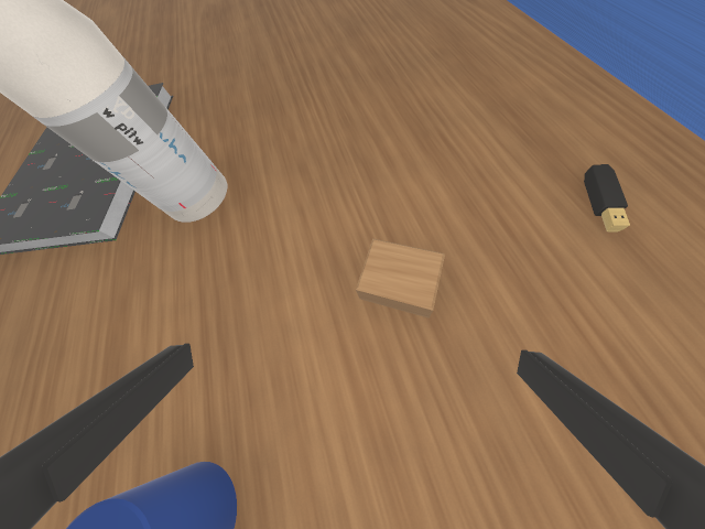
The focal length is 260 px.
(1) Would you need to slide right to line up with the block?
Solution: Yep
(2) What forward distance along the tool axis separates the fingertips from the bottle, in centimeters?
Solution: 6.9
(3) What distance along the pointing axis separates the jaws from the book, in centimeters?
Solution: 15.2
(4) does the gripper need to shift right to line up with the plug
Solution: Yep
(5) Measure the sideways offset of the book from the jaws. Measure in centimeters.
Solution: left: 25.4
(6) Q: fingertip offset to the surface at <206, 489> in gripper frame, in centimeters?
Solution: left: 6.7, then down: 7.5, then forward: 1.0
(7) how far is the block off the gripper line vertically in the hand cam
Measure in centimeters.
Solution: up: 1.0
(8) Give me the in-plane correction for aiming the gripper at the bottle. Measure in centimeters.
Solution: left: 12.8, then up: 9.7
